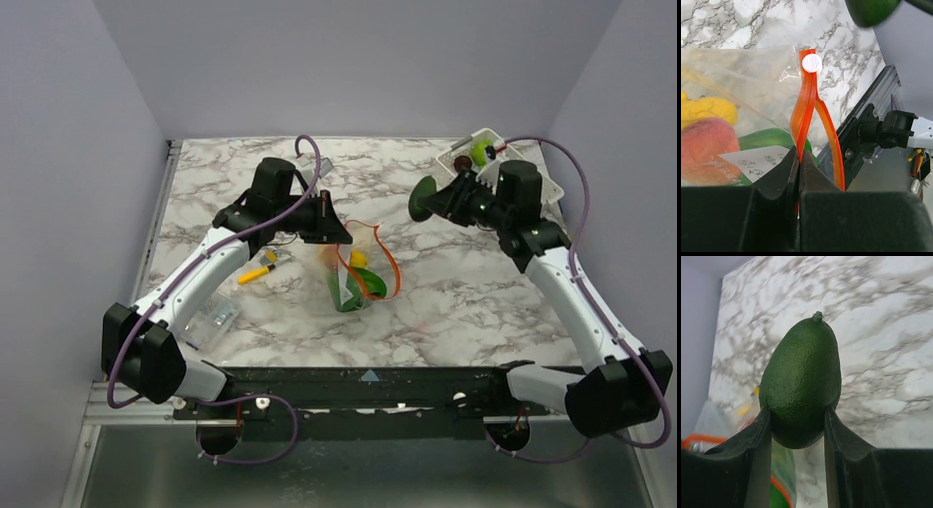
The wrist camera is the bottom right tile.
depth reading for the surface at column 831, row 362 - 0.133 meters
the surface at column 847, row 343 range from camera - 0.411 meters
3D distance between the dark green avocado located at column 800, row 382 and the surface at column 787, row 386 - 0.008 meters
the dark green avocado located at column 800, row 382 depth value - 0.123 meters
camera-to-surface at column 927, row 392 distance - 0.310 meters
distance the surface at column 927, row 392 to the surface at column 735, row 446 - 0.317 meters
